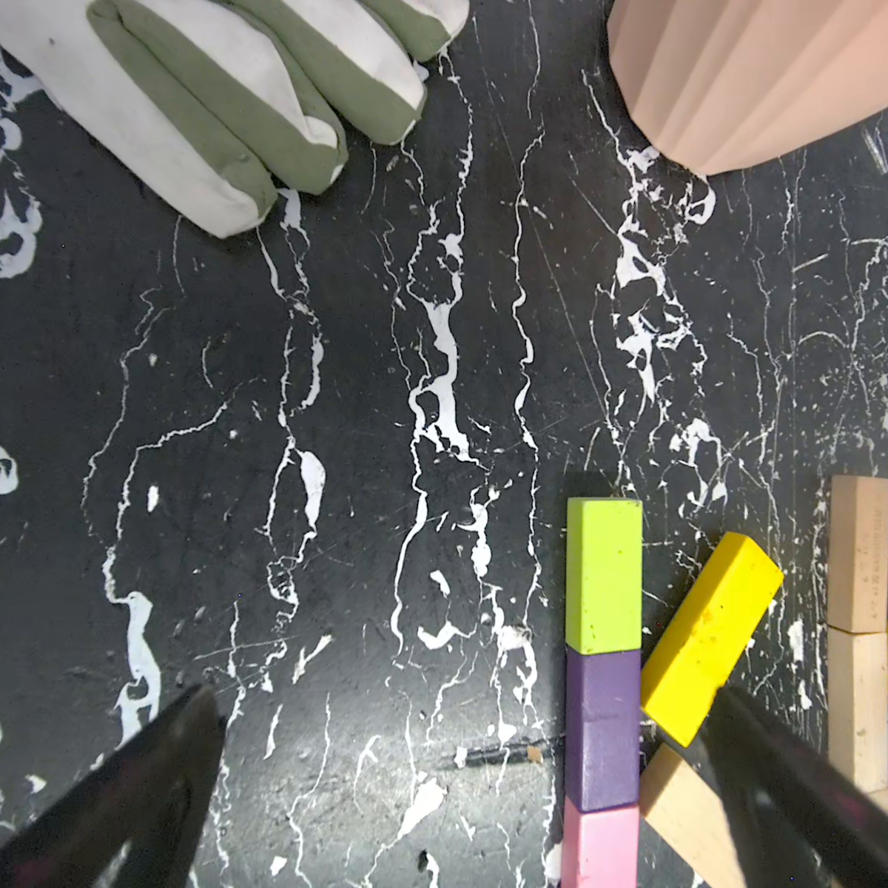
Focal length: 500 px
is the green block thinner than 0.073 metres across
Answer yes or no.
Yes
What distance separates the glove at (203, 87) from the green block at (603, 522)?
0.218 metres
